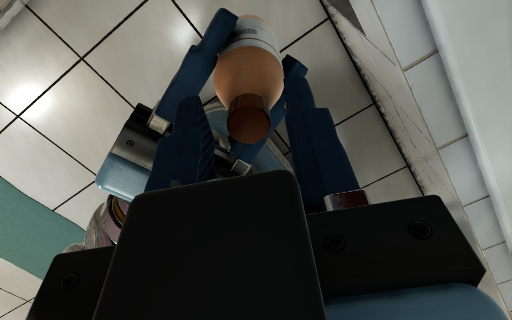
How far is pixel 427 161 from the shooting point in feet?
2.15

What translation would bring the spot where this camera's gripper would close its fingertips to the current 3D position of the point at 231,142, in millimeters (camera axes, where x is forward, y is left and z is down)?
(74, 13, 11)

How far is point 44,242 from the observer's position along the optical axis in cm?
140.2

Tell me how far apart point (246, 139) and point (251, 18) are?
106 mm

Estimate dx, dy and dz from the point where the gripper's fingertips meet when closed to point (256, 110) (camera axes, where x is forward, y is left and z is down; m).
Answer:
(-0.017, -0.005, 0.002)

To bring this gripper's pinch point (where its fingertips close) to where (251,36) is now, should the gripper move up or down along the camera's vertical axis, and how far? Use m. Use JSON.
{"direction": "up", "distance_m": 0.047}

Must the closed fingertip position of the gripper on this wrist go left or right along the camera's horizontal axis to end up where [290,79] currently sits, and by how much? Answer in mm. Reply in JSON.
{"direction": "right", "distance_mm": 20}

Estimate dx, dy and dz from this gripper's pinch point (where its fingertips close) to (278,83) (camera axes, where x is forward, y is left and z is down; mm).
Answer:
(14, -17, -17)

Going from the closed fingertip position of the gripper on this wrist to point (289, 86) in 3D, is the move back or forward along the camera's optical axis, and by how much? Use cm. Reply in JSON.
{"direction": "back", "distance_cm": 1.8}

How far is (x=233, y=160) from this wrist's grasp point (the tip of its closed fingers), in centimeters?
6.8

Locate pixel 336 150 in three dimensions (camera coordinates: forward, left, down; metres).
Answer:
(0.103, -0.026, -0.003)

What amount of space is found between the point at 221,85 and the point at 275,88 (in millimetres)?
28

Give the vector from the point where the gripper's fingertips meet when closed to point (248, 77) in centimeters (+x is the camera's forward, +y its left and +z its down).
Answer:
(0.0, -0.1, -1.7)

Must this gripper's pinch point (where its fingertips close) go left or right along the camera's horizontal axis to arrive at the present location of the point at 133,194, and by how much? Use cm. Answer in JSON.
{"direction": "left", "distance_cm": 7.4}

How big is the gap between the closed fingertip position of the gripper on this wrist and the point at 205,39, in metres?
0.06

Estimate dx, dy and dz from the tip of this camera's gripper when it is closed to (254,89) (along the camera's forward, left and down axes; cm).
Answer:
(-0.4, -0.4, -1.0)

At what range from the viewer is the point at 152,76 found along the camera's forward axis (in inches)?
38.31

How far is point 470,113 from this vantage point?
428mm

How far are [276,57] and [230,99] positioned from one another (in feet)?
0.13

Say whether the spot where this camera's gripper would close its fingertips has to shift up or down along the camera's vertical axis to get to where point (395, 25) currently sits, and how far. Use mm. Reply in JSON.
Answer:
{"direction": "up", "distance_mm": 135}
